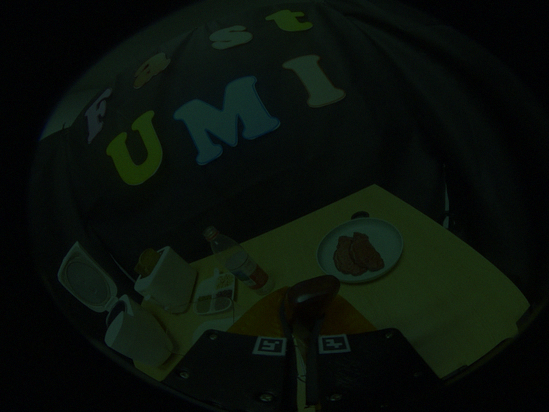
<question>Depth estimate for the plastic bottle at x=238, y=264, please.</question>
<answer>0.353m</answer>
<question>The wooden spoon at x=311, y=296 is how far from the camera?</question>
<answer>0.083m</answer>
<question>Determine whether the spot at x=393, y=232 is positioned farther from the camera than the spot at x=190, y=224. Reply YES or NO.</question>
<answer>NO</answer>
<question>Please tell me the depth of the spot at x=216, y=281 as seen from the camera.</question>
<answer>0.501m</answer>
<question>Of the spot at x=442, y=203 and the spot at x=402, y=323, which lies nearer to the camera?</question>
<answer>the spot at x=402, y=323</answer>
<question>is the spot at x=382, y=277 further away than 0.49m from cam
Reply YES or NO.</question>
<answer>NO</answer>
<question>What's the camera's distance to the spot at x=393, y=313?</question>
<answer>0.198m</answer>
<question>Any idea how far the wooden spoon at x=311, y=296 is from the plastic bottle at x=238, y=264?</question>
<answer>0.297m</answer>
